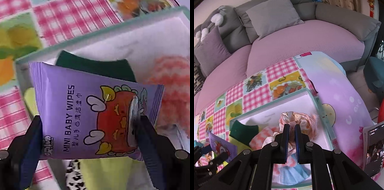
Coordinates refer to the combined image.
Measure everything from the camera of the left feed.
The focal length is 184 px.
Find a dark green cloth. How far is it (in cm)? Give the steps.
Location: (90, 63)
Opposite edges: (58, 57), (132, 71)
Size in the image = √((132 - 58)² + (71 - 57)²) = 75 px
Actual size ≈ 9.1 cm
Depth = focal length · actual size / size in the image = 184 · 9.1 / 75 = 22.3 cm
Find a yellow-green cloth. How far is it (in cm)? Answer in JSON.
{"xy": [108, 187], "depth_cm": 15.8}
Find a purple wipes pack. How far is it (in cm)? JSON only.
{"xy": [93, 109], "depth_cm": 10.4}
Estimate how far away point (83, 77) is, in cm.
10.4
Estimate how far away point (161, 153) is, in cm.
7.8
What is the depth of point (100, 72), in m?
0.205
